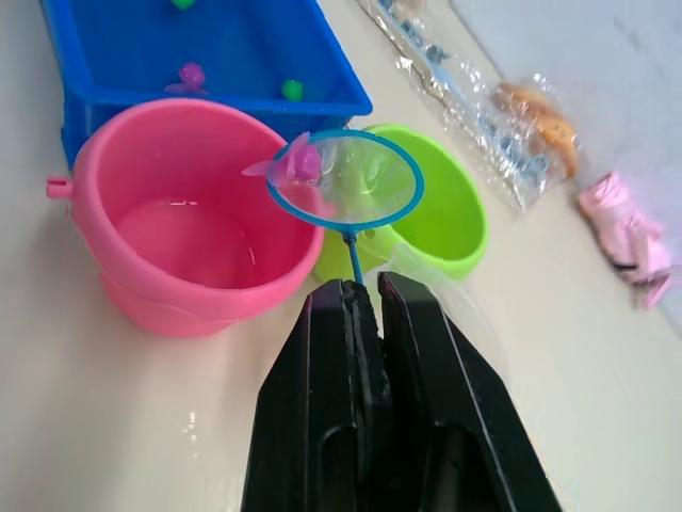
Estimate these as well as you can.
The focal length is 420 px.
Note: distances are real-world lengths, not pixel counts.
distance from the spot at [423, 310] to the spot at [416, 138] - 20.3 cm
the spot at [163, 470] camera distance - 19.3 cm
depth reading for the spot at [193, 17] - 33.4 cm
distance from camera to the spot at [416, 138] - 25.6 cm
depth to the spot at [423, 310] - 7.3 cm
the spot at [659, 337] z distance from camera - 50.3 cm
